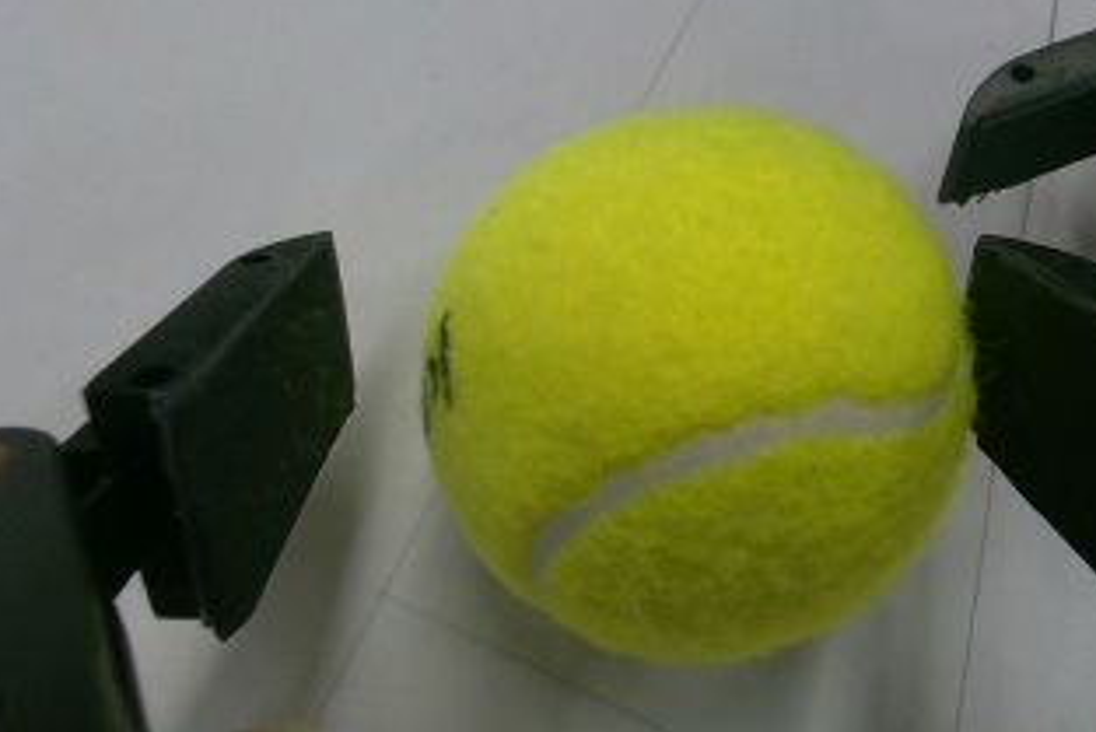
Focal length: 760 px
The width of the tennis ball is 55 mm.
